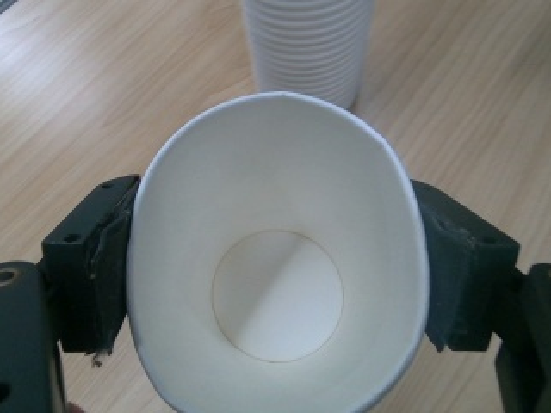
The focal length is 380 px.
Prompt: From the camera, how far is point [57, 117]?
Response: 28.2 cm

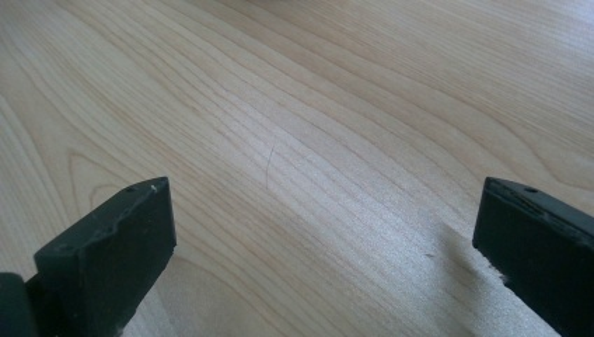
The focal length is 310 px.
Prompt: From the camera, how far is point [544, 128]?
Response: 12.1 cm

